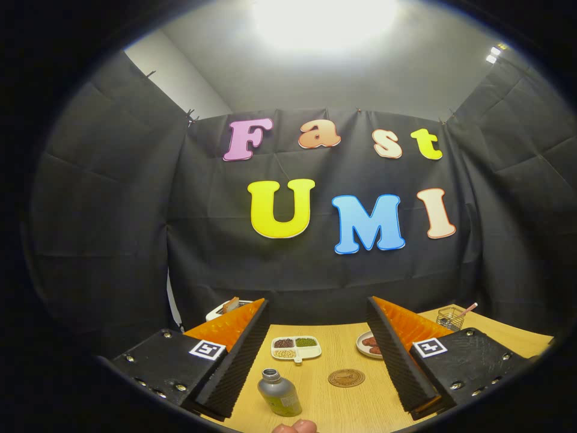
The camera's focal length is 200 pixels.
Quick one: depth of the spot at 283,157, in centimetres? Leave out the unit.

95.1

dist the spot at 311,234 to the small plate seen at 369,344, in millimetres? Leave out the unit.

539

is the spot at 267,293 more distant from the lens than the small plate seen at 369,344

yes

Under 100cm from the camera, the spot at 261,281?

yes

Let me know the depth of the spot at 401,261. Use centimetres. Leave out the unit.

74.5

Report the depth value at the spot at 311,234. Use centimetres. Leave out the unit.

82.0

